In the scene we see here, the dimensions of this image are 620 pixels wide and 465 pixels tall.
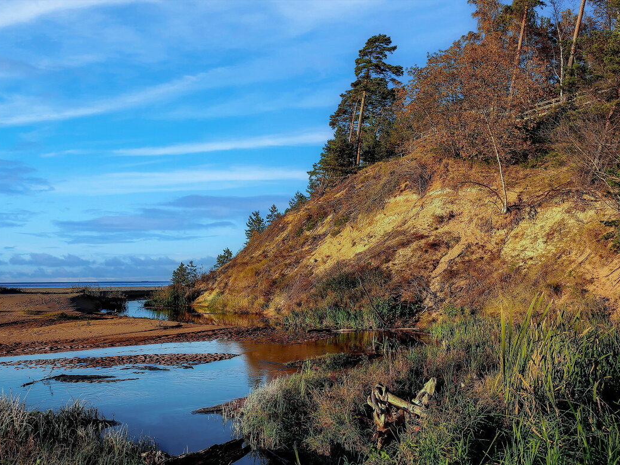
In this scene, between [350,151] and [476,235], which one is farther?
[350,151]

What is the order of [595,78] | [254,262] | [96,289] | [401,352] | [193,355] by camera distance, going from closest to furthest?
[401,352] < [193,355] < [595,78] < [254,262] < [96,289]

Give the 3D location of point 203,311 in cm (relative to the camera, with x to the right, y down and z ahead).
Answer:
(-894, 660, 3930)

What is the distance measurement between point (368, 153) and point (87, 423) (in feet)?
138

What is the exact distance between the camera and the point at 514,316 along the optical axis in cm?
1686

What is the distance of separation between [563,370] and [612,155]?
17491mm

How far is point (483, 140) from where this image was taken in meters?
28.5

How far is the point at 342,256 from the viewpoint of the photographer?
102 feet

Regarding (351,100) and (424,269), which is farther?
(351,100)

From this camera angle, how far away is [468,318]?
1714cm

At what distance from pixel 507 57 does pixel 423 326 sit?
20699mm

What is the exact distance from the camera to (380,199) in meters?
33.3

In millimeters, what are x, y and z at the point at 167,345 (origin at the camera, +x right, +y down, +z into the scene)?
(-6338, 4993, 20779)

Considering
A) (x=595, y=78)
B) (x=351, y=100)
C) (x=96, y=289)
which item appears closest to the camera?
(x=595, y=78)

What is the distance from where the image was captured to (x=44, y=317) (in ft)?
103

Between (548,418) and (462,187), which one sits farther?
(462,187)

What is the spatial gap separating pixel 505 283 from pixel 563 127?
29.8 feet

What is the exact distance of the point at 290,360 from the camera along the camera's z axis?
1617 centimetres

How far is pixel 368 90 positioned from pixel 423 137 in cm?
1498

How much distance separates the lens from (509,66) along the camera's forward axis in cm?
3119

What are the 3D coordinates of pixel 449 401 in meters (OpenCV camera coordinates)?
(2.11, 2.56, 7.09)

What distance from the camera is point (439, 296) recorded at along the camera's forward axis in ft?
74.7

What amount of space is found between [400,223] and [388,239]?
1.72 meters
